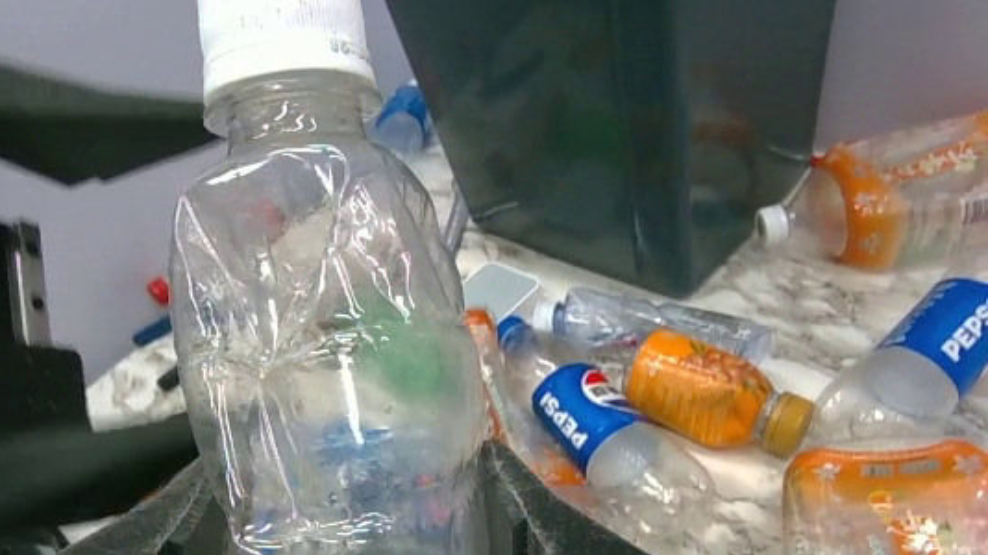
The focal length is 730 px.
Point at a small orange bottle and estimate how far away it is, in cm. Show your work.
Location: (694, 387)
Opposite edges: (632, 359), (801, 440)
Apparent size = √((801 − 632)² + (440 − 359)²) = 187 px
Real size ≈ 11.6 cm
Depth = focal length × real size / apparent size = 730 × 11.6 / 187 = 45.3 cm
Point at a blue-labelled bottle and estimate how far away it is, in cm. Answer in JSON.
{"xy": [903, 391], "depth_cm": 42.9}
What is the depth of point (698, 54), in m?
0.457
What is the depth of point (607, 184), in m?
0.557
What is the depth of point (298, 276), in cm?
11.4
